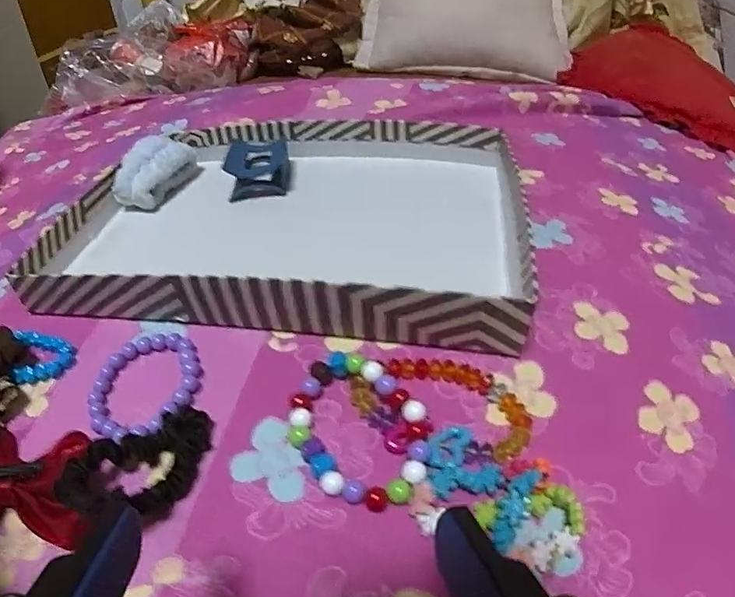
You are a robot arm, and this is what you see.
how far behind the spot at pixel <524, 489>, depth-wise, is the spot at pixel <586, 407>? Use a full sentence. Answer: The difference in camera distance, the spot at pixel <586, 407> minus the spot at pixel <524, 489>, is 4.9 centimeters.
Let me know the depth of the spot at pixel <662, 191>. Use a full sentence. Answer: The distance between the camera and the spot at pixel <662, 191> comes out to 38.5 centimeters.
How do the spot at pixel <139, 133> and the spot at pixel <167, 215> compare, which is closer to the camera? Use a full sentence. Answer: Weighing the spot at pixel <139, 133> against the spot at pixel <167, 215> for camera distance, the nearer is the spot at pixel <167, 215>.
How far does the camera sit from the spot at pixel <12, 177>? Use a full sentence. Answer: In camera coordinates, the spot at pixel <12, 177> has a depth of 53.6 centimeters.
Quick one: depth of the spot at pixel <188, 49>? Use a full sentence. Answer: The scene depth at the spot at pixel <188, 49> is 81.9 centimeters.
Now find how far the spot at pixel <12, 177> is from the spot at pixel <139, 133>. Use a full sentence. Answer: Measured in 3D, the distance from the spot at pixel <139, 133> to the spot at pixel <12, 177> is 20.5 centimeters.
